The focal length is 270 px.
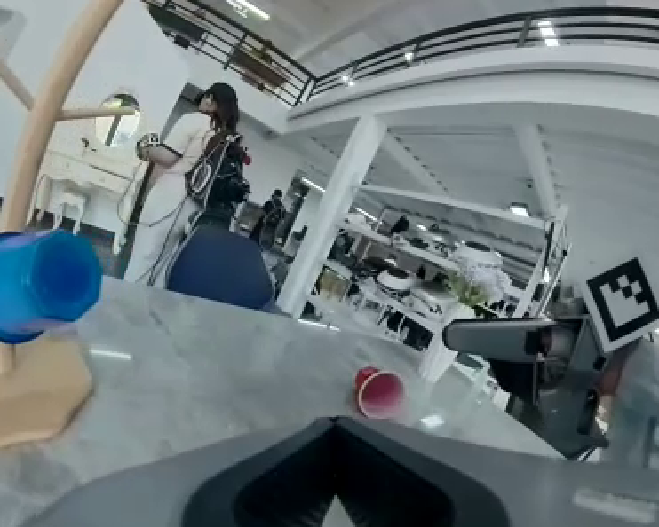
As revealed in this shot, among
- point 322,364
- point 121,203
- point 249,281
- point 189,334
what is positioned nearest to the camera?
point 189,334

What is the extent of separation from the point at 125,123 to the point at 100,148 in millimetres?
388

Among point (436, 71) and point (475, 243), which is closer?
point (475, 243)

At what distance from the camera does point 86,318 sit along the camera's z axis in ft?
0.88

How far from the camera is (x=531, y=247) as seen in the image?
175.2 cm

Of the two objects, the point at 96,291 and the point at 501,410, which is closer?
the point at 96,291

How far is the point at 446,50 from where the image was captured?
7.998ft

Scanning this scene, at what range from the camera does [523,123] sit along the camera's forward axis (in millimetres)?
1669

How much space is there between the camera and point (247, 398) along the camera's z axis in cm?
28.9

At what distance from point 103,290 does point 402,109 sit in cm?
275.0

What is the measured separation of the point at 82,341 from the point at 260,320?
340 mm

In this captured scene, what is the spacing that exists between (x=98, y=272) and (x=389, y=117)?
10.035 feet

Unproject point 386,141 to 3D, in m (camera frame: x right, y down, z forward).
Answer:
(0.763, -1.672, 3.471)

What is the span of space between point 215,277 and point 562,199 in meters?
3.68

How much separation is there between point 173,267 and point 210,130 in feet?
2.73

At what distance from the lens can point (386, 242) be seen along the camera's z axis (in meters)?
2.16

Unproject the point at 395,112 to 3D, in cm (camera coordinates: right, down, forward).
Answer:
(65.0, -152.0, 249.1)

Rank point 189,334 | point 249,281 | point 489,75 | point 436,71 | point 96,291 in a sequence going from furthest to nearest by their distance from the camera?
point 436,71 > point 489,75 > point 249,281 > point 189,334 > point 96,291

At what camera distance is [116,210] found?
8.046ft

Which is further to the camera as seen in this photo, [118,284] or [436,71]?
[436,71]

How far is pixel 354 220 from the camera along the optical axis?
2.67m

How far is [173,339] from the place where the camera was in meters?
0.33

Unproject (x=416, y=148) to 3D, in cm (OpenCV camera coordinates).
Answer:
(120.3, -162.5, 353.6)
